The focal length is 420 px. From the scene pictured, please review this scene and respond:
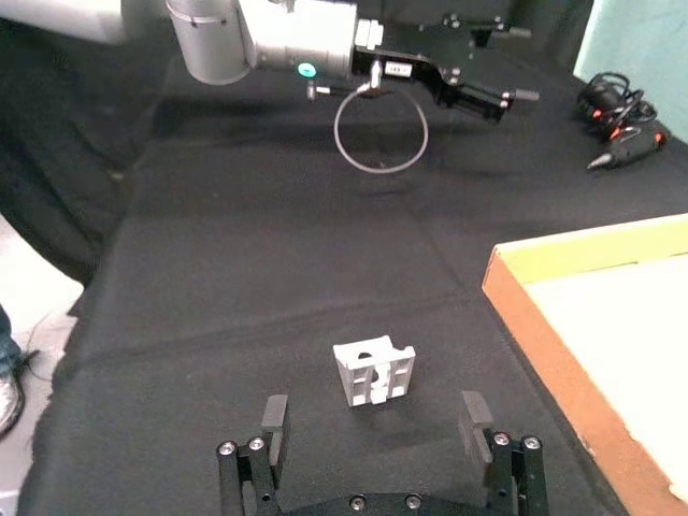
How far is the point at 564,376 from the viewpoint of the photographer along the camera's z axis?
0.746 feet

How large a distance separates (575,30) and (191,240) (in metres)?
0.95

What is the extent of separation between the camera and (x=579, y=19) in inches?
34.51

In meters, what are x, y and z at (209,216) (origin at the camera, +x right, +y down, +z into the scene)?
(-0.113, -0.036, 0.357)

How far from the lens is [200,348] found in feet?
0.86

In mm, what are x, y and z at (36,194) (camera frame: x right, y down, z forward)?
(-759, -160, 1037)

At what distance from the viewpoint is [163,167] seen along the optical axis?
1.352ft

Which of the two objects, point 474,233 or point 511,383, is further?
point 474,233

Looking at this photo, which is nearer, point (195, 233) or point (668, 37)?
point (195, 233)

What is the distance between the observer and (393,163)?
0.42 meters

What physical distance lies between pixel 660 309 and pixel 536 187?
0.15 meters

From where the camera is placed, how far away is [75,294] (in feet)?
4.13

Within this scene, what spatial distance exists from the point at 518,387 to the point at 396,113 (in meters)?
0.36

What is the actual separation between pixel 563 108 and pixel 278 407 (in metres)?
0.55

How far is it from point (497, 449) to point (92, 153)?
1.10 m

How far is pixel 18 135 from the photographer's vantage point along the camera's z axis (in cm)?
93.0

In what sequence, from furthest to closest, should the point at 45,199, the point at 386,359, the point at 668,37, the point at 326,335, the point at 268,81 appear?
the point at 45,199
the point at 668,37
the point at 268,81
the point at 326,335
the point at 386,359

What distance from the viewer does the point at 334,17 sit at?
12.49 inches

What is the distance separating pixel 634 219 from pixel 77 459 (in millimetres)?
442

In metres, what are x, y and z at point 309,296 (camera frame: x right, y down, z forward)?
(-0.023, 0.026, 0.295)

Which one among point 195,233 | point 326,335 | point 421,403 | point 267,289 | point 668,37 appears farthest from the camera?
point 668,37

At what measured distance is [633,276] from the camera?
0.31 meters

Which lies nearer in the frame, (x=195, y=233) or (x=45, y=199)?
(x=195, y=233)
